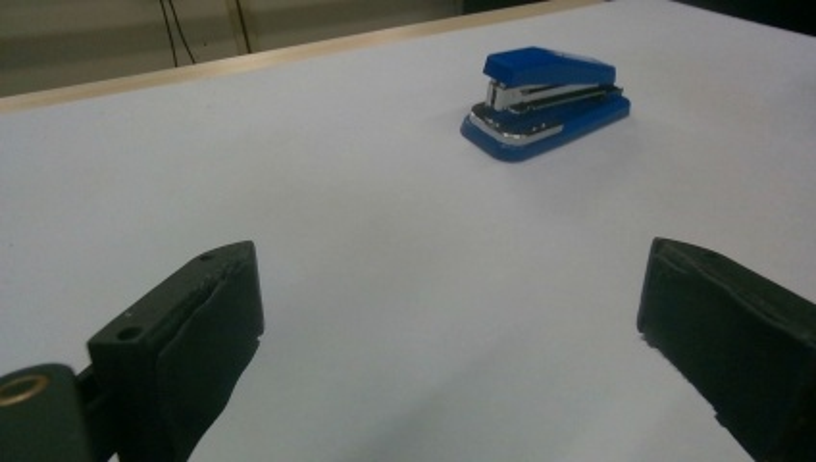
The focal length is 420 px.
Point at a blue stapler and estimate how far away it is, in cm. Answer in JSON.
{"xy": [557, 99], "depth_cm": 28.6}
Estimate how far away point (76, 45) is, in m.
1.07
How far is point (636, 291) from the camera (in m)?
0.20
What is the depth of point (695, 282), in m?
0.08
